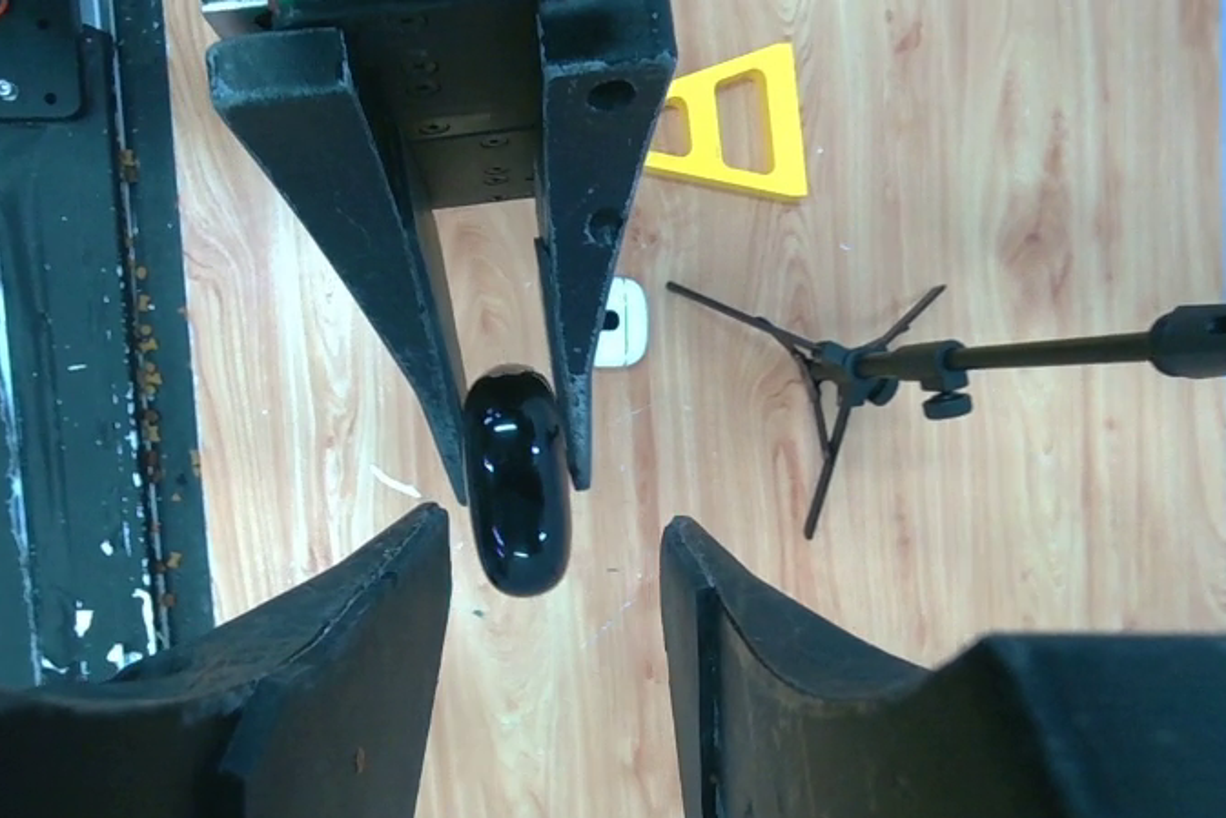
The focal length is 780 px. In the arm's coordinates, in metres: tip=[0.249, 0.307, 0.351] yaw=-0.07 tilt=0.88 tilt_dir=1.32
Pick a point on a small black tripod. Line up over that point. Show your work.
Small black tripod: at (1206, 341)
Spot straight below the gripper: (536, 513)
Offset right in the picture ~ 0.200 m
Offset up in the picture ~ 0.042 m
Picture right, in the arm's axes = (cos(yaw), sin(yaw)) = (cos(-0.07), sin(-0.07)) = (0.998, -0.070)
Picture up, in the arm's axes = (-sin(yaw), cos(yaw)) = (0.070, 0.998)
Move = offset right * picture right + offset up * picture up = 0.200 * (0.998, -0.070) + 0.042 * (0.070, 0.998) = (0.203, 0.028) m
New position = tip + move = (0.249, 0.307) + (0.203, 0.028) = (0.452, 0.335) m
Distance to move = sqrt(0.203**2 + 0.028**2) = 0.205 m
Lined up already (within 0.02 m)? 0.205 >= 0.02, so no
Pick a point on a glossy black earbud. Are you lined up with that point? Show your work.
Glossy black earbud: at (514, 438)
Spot straight below the gripper: (536, 513)
Offset right in the picture ~ -0.004 m
Offset up in the picture ~ 0.017 m
Picture right, in the arm's axes = (cos(yaw), sin(yaw)) = (cos(-0.07), sin(-0.07)) = (0.998, -0.070)
Picture up, in the arm's axes = (-sin(yaw), cos(yaw)) = (0.070, 0.998)
Move = offset right * picture right + offset up * picture up = -0.004 * (0.998, -0.070) + 0.017 * (0.070, 0.998) = (-0.003, 0.017) m
New position = tip + move = (0.249, 0.307) + (-0.003, 0.017) = (0.246, 0.324) m
Distance to move = sqrt((-0.003)**2 + 0.017**2) = 0.017 m
Lined up (within 0.02 m)? 0.017 < 0.02, so yes
